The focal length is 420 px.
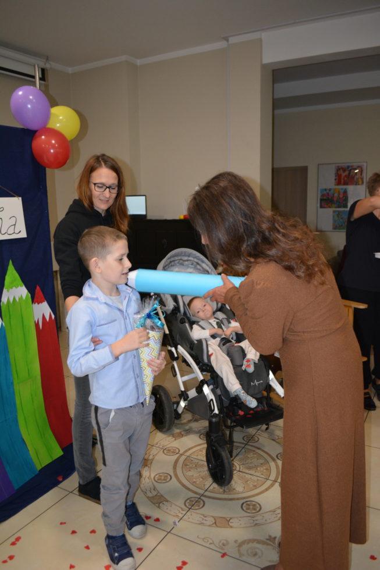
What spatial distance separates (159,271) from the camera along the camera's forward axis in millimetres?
1644

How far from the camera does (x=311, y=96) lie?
6840 mm

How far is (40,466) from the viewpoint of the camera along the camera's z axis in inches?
90.0

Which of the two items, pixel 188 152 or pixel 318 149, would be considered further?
pixel 318 149

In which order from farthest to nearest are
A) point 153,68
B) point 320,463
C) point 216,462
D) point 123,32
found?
point 153,68
point 123,32
point 216,462
point 320,463

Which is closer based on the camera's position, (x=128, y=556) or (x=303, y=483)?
(x=303, y=483)

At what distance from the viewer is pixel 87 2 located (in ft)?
12.2

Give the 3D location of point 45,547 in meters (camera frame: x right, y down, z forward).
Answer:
(-0.64, 1.17, 1.85)

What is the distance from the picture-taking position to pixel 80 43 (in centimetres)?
471

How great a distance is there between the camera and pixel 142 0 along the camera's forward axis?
3713 mm

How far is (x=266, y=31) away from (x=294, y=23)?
31cm

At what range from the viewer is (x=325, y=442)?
4.23ft

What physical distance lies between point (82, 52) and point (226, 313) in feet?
13.0

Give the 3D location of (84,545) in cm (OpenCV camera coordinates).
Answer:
(-47, 116, 185)

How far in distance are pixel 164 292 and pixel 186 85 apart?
4202mm

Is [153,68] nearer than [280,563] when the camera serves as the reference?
No

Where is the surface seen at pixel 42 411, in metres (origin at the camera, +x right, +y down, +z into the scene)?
(-0.83, 0.71, 2.32)

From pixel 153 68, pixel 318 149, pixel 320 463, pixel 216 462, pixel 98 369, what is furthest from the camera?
pixel 318 149

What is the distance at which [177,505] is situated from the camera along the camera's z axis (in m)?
2.10

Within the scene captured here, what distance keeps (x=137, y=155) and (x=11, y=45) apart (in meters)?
1.84

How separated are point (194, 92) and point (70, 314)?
425 centimetres

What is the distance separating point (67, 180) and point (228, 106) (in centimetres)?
230

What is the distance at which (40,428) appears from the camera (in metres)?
2.32
